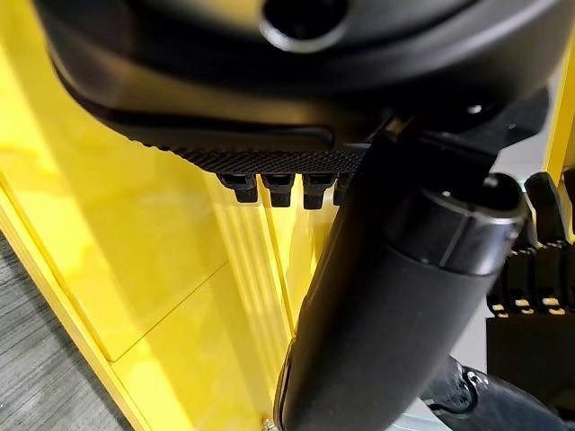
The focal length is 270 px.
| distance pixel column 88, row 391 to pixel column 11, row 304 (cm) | 25 |
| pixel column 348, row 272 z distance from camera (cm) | 8 |
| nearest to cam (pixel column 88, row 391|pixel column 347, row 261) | pixel column 347, row 261 |
